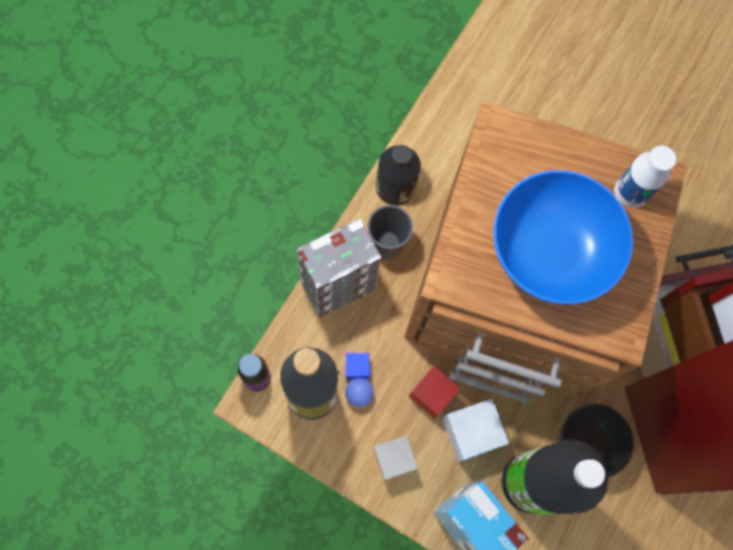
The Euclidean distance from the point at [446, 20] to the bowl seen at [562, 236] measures 1.32 metres.
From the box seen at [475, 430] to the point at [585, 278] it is 0.30 metres.
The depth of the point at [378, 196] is 1.40 metres.
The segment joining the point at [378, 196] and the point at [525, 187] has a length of 0.37 metres.
